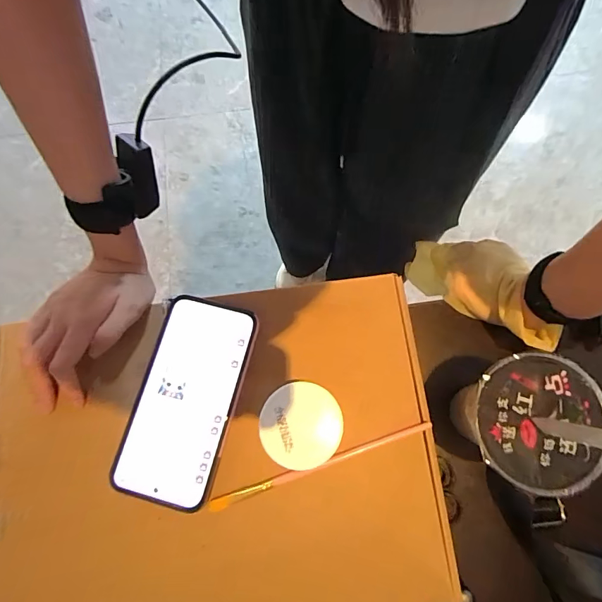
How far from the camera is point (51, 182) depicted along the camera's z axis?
150.4 cm

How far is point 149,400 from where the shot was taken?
1.053 ft

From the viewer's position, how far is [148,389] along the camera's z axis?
1.060 feet

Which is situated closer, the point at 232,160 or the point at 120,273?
the point at 120,273

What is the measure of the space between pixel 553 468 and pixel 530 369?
0.07m

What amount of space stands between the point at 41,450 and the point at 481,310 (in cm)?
44.9

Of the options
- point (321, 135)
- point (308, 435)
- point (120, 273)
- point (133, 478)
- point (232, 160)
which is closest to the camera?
point (308, 435)

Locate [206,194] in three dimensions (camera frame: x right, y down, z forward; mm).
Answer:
(-346, -389, 1463)

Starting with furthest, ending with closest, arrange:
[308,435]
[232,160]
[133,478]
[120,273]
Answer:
1. [232,160]
2. [120,273]
3. [133,478]
4. [308,435]

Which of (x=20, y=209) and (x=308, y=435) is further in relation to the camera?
(x=20, y=209)

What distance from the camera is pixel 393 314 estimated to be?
1.131 ft

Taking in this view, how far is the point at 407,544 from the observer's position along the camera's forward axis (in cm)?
30.8

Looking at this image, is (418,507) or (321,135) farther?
(321,135)

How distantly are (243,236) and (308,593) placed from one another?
110.4cm

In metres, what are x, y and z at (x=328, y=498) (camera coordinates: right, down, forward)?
(0.024, 0.168, 0.341)

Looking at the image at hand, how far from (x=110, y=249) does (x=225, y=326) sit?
12.9 centimetres

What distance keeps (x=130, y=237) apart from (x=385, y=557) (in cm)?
33.8

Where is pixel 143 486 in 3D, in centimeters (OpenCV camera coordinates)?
(-12.1, 14.2, 30.7)

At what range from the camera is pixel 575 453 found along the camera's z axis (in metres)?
0.28

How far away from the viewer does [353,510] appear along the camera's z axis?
1.090ft

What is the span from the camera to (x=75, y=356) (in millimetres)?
319

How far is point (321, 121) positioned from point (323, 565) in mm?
433

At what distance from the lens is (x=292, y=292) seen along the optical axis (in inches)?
13.78
